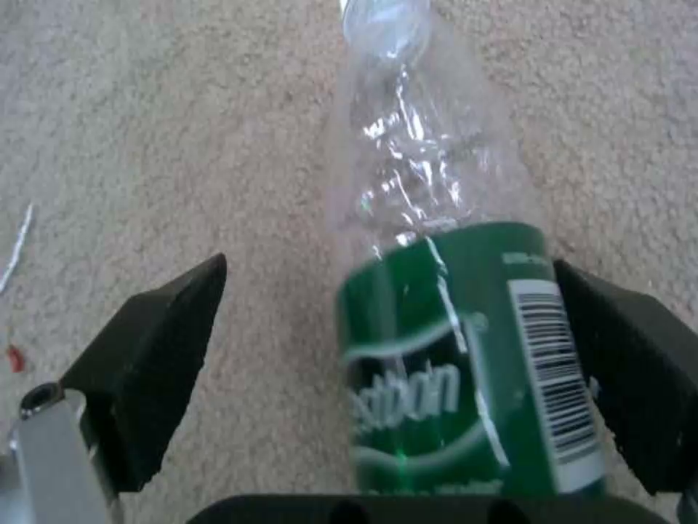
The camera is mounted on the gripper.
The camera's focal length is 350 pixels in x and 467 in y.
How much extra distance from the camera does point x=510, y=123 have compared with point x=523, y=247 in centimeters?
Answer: 5.0cm
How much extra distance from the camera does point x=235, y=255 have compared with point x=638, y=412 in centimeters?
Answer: 8.0cm
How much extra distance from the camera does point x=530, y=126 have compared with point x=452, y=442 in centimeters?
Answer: 6.1cm
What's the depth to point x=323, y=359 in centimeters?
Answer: 14.8cm
